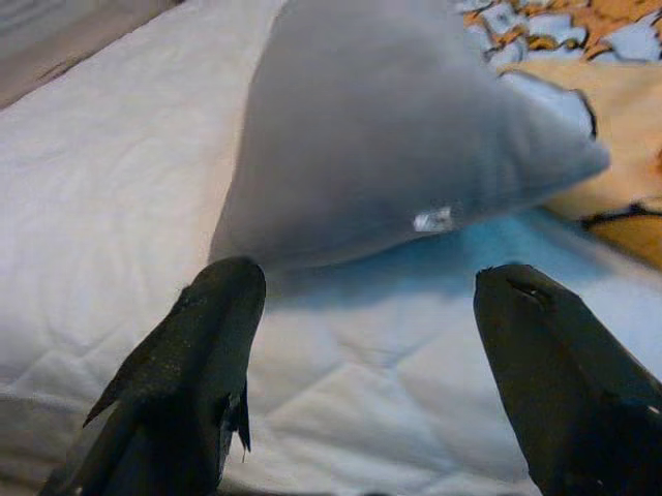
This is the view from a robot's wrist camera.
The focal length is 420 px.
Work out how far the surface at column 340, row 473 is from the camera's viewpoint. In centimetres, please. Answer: About 32.9 cm.
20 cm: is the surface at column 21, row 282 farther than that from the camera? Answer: Yes.
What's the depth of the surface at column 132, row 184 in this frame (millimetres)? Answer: About 495 mm.
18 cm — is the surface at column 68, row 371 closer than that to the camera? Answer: No.
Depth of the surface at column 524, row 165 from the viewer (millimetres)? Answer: About 265 mm.
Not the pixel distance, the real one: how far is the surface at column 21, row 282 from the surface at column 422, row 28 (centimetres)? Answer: About 44.7 cm.
